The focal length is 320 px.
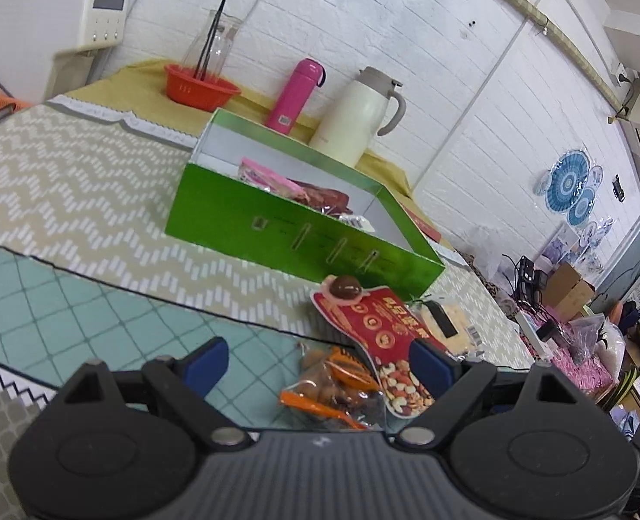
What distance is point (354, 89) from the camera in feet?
2.249

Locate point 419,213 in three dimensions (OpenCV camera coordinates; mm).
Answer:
(262, -122, 822)

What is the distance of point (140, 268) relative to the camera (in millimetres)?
208

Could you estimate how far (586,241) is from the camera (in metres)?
1.340

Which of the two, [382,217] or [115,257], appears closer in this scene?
[115,257]

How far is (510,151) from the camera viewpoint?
944 millimetres

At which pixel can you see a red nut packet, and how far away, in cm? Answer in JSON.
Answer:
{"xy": [383, 326], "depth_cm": 24.7}

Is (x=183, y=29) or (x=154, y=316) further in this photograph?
(x=183, y=29)

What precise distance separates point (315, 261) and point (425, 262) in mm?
116

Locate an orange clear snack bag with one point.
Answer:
(331, 386)

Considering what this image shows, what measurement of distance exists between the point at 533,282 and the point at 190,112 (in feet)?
4.425

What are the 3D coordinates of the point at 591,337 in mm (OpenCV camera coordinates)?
(1139, 322, 968)

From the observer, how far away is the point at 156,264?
220mm

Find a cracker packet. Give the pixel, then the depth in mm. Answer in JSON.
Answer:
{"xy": [442, 319], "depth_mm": 295}

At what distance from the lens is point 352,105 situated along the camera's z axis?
693 mm

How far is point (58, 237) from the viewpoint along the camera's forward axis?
0.178 m

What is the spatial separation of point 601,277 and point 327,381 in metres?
2.428

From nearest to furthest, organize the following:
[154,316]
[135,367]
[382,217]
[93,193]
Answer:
[135,367] < [154,316] < [93,193] < [382,217]

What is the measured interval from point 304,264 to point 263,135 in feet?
0.709

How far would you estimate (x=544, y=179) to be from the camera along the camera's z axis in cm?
104.3

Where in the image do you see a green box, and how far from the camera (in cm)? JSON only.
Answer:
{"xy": [296, 239], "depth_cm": 27.7}

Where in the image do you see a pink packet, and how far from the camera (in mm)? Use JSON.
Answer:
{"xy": [267, 176], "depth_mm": 348}
